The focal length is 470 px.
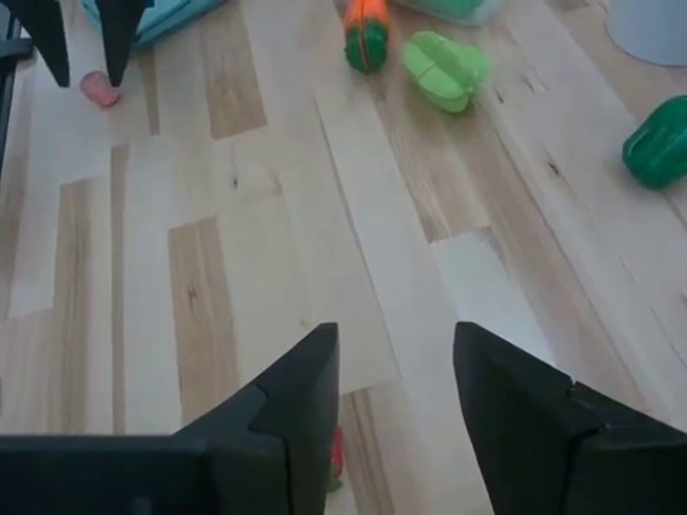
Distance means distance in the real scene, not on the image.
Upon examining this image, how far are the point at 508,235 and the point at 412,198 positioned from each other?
70 millimetres

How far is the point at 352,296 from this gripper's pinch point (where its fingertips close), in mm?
192

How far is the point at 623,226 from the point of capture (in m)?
0.296

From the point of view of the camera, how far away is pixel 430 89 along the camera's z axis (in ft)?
1.095

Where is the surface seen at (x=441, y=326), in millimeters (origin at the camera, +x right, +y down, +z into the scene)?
(60, 42, 283)

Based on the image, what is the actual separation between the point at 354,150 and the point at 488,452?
0.970 feet

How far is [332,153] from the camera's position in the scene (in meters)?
0.358

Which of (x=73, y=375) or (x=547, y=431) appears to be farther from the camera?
(x=73, y=375)

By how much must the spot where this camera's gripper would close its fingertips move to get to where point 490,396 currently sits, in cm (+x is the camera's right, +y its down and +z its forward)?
(1.3, 0.6, -2.5)

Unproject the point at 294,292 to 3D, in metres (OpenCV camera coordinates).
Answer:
(-0.032, 0.023, 0.309)

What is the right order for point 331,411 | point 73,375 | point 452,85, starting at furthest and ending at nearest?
point 452,85
point 73,375
point 331,411

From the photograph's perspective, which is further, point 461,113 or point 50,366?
point 461,113

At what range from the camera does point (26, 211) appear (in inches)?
14.80

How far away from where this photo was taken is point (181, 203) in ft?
1.172

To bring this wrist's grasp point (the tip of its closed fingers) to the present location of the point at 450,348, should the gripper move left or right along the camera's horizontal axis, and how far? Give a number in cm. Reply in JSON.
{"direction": "right", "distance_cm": 5.0}

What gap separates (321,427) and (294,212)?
0.268 m

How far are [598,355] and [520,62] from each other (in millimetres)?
243

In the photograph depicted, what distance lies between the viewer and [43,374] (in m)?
0.308

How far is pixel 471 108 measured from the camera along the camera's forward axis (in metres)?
0.360

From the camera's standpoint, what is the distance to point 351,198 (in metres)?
0.337

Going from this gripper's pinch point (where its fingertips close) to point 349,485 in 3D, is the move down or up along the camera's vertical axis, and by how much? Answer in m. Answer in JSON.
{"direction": "down", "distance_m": 0.104}

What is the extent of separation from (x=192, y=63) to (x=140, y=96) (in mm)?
56

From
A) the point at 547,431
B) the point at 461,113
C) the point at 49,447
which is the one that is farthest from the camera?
the point at 461,113

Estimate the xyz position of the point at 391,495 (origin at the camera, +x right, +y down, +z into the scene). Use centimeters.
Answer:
(2.6, 12.7, 24.5)

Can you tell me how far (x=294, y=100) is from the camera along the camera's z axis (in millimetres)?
390

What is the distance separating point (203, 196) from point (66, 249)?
11.0 centimetres

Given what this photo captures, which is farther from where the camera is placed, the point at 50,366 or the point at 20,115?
the point at 20,115
